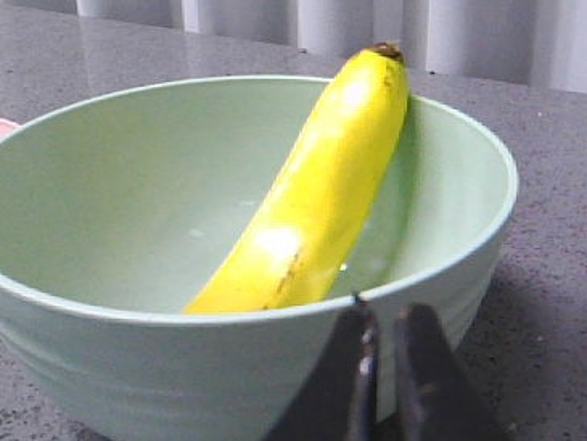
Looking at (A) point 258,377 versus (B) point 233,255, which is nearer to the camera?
(A) point 258,377

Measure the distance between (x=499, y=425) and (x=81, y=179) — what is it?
0.291 meters

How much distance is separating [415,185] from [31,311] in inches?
7.21

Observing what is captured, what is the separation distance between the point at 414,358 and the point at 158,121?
0.293 m

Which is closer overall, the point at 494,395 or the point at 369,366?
the point at 369,366

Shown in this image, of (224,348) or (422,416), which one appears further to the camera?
(224,348)

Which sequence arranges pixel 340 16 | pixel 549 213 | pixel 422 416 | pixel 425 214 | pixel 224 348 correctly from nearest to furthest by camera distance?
pixel 422 416 < pixel 224 348 < pixel 425 214 < pixel 549 213 < pixel 340 16

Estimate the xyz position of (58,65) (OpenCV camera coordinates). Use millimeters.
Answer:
(-208, -140, 724)

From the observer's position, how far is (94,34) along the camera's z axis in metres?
0.815

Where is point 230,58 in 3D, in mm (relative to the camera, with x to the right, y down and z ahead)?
(-59, -152, 739)

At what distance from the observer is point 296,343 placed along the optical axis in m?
0.215

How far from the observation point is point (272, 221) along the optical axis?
0.321m

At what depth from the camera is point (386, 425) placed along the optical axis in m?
0.096

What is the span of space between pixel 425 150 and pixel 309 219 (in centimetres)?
6.8

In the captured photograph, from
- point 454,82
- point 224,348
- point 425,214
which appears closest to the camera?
point 224,348

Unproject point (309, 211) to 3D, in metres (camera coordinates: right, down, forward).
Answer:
(0.006, -0.004, 0.319)

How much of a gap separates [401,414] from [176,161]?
302 millimetres

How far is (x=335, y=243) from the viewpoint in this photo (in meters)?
0.319

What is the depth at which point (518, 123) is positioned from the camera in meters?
0.578

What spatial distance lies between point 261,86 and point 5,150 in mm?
117

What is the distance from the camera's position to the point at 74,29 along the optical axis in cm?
83.6

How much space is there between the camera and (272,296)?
30.3 cm

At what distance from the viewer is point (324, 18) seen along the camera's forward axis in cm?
73.1
